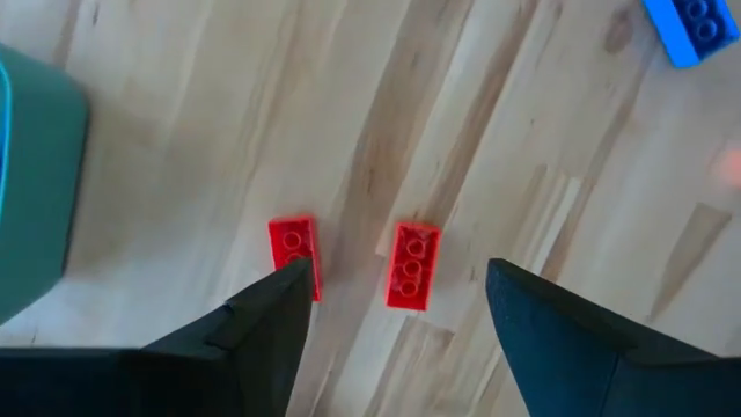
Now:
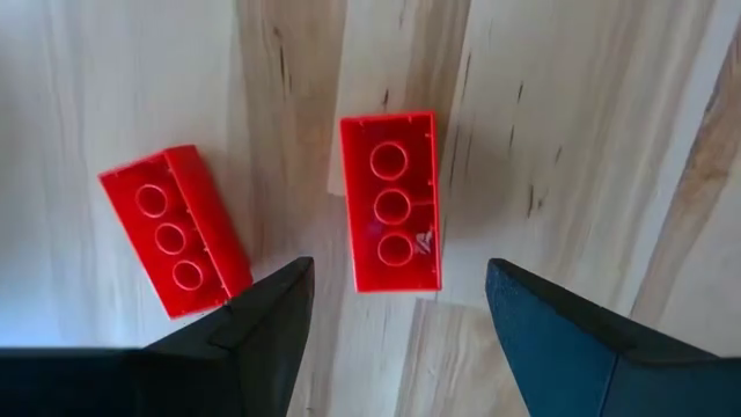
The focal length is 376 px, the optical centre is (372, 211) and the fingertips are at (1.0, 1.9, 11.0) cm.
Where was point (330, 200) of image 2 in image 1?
[376, 258]
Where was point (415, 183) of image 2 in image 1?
[424, 260]
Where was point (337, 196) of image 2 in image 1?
[381, 256]
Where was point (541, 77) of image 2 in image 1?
[486, 221]
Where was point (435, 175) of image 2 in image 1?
[435, 258]
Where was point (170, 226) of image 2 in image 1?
[297, 255]
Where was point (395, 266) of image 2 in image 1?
[406, 296]
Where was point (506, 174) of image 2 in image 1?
[463, 261]
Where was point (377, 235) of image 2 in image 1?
[401, 280]
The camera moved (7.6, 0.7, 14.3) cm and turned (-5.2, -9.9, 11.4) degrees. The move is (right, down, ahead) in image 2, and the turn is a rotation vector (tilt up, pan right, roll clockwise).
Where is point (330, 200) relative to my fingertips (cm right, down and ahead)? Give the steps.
In image 1: (376, 258)
Lens distortion: small
Without the rotation = (376, 258) rotated by (5.2, 9.9, -11.4) degrees = (447, 216)
Shift in x = 447 - 330 = 117 px
Pixels from centre = 447 - 372 = 75 px
Depth = (focal length * move right - pixels from centre * move ahead) / shift = (376 * 7.6 - 75 * 14.3) / 117 = (2857.6 - 1072.5) / 117 = 1785.1 / 117 = 15.3 cm
Right of the camera = (x - centre x) * depth / focal length = (330 - 372) * 15.3 / 376 = -1.7 cm
Down from the camera = (y - centre y) * depth / focal length = (200 - 211) * 15.3 / 376 = -0.4 cm
Offset = (right, down, depth) - fingertips = (-1.7, -0.4, 15.3) - (1.0, 1.9, 11.0) = (-2.7, -2.3, 4.3) cm
Between the fingers? no
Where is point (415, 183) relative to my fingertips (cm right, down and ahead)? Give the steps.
In image 1: (424, 260)
Lens distortion: small
Without the rotation = (424, 260) rotated by (5.2, 9.9, -11.4) degrees = (497, 209)
Shift in x = 497 - 415 = 82 px
Pixels from centre = 497 - 372 = 125 px
Depth = (focal length * move right - pixels from centre * move ahead) / shift = (376 * 7.6 - 125 * 14.3) / 82 = (2857.6 - 1787.5) / 82 = 1070.1 / 82 = 13.0 cm
Right of the camera = (x - centre x) * depth / focal length = (415 - 372) * 13.0 / 376 = 1.5 cm
Down from the camera = (y - centre y) * depth / focal length = (183 - 211) * 13.0 / 376 = -1.0 cm
Offset = (right, down, depth) - fingertips = (1.5, -1.0, 13.0) - (1.0, 1.9, 11.0) = (0.5, -2.9, 2.0) cm
Between the fingers? no
